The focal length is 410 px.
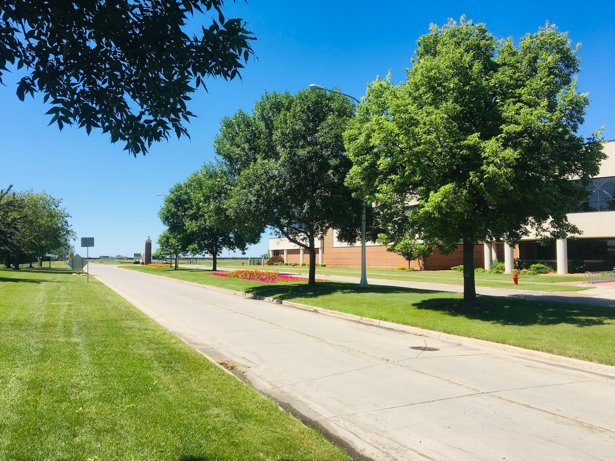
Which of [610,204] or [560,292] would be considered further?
[610,204]

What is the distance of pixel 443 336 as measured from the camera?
1055cm

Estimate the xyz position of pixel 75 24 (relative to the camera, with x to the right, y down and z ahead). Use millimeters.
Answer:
(-2139, -1903, 3758)

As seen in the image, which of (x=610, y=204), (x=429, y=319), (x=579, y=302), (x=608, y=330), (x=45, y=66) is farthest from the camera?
(x=610, y=204)

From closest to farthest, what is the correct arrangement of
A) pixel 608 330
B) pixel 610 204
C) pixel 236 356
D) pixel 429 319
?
pixel 236 356, pixel 608 330, pixel 429 319, pixel 610 204

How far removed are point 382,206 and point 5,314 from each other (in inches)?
449

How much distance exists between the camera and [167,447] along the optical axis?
3818mm

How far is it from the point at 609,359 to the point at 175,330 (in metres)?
10.0

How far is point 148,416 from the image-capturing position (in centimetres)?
452

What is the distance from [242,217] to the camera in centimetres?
1928

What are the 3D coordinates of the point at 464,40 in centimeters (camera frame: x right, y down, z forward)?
(507, -611, 1312)

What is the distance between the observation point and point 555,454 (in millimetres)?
4172

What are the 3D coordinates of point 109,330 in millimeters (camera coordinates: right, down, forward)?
(-4731, 2383, 9734)

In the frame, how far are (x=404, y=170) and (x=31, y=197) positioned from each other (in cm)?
5825

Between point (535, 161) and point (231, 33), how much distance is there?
396 inches

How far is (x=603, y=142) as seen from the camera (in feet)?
40.7

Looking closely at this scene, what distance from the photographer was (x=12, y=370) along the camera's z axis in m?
5.80

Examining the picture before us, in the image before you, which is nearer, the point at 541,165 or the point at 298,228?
the point at 541,165

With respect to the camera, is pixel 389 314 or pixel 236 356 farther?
pixel 389 314

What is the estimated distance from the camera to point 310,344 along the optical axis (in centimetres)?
946

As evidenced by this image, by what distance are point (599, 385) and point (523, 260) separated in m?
38.2

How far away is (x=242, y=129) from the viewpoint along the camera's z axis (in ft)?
69.2

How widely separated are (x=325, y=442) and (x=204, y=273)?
36194 mm
